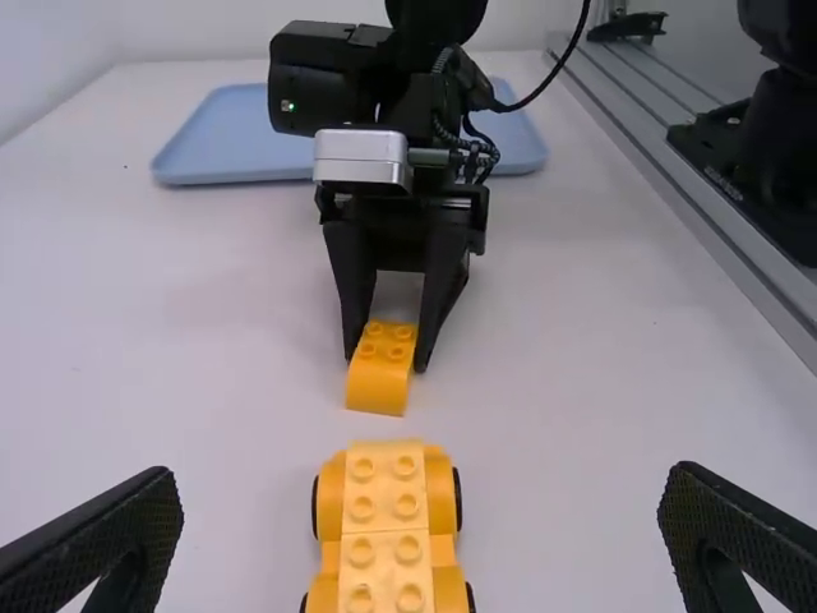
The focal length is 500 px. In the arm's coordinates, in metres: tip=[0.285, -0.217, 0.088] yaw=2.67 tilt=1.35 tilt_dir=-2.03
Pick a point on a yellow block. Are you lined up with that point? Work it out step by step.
Yellow block: at (378, 379)
Spot straight below the gripper: below the picture
Error right in the picture: about -0.030 m
Error up in the picture: about 0.126 m
Picture right, in the arm's axes = (cos(yaw), sin(yaw)) = (cos(2.67), sin(2.67)) = (-0.891, 0.454)
Picture up, in the arm's axes = (-sin(yaw), cos(yaw)) = (-0.454, -0.891)
Move = error right * picture right + error up * picture up = -0.030 * (-0.891, 0.454) + 0.126 * (-0.454, -0.891) = (-0.030, -0.126) m
Goal = tip + move = (0.285, -0.217) + (-0.030, -0.126) = (0.255, -0.343) m
Distance to move = sqrt((-0.030)^2 + (-0.126)^2) = 0.130 m
Lined up (within 0.02 m)? 0.130 >= 0.02, so no
